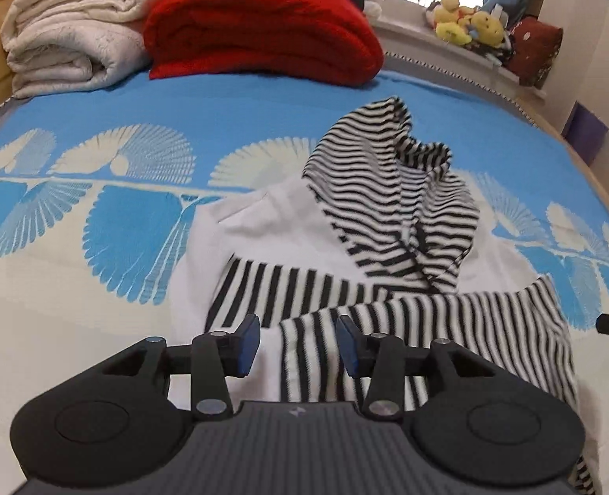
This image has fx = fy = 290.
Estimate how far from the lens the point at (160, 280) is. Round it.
27 cm

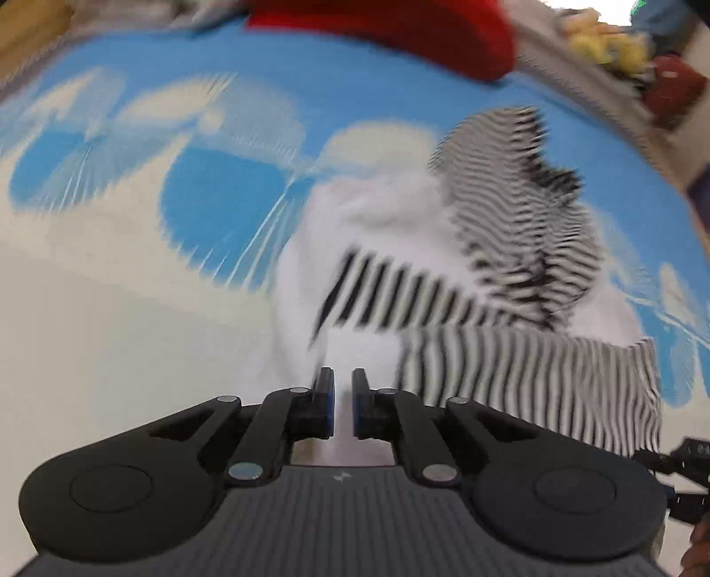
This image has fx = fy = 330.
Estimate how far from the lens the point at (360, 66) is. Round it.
50 cm

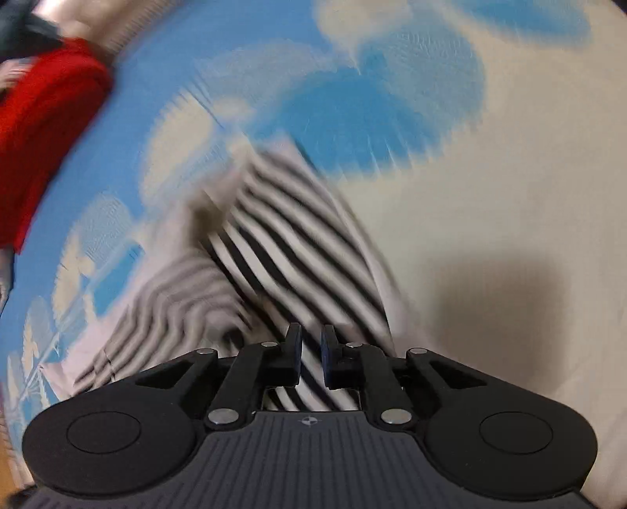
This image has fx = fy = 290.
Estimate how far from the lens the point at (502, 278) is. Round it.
17 cm

